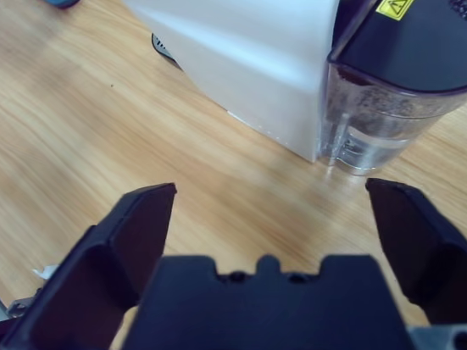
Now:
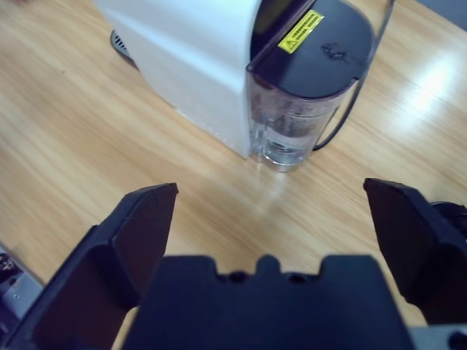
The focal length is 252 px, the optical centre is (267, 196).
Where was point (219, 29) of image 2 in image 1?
[285, 3]
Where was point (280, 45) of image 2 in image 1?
[379, 10]
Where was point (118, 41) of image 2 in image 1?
[159, 42]
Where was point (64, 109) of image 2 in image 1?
[118, 127]
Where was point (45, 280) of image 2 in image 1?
hidden
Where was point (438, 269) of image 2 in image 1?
on the gripper
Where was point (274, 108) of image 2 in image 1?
[367, 110]
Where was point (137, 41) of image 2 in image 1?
[177, 40]
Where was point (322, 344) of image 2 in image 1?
on the gripper
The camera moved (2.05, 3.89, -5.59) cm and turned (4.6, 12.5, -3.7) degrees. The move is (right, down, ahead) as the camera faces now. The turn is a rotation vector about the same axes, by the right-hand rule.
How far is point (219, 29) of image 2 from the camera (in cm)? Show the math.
Same point in image 1: (285, 3)
Lens distortion: small
Without the rotation = (285, 3) rotated by (-4.6, -12.5, 3.7) degrees = (241, 33)
Shift in x = 241 - 219 = 22 px
Pixels from centre = 241 - 267 = -26 px
Depth = (focal length * move right - pixels from centre * move ahead) / shift = (252 * 2.05 - (-26) * (-5.59)) / 22 = (516.6 - 145.34) / 22 = 371.26 / 22 = 16.9 cm
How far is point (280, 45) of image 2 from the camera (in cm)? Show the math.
Same point in image 1: (379, 10)
Lens distortion: small
Without the rotation = (379, 10) rotated by (-4.6, -12.5, 3.7) degrees = (324, 56)
Shift in x = 324 - 280 = 44 px
Pixels from centre = 324 - 267 = 57 px
Depth = (focal length * move right - pixels from centre * move ahead) / shift = (252 * 2.05 - 57 * (-5.59)) / 44 = (516.6 - (-318.63)) / 44 = 835.23 / 44 = 19.0 cm
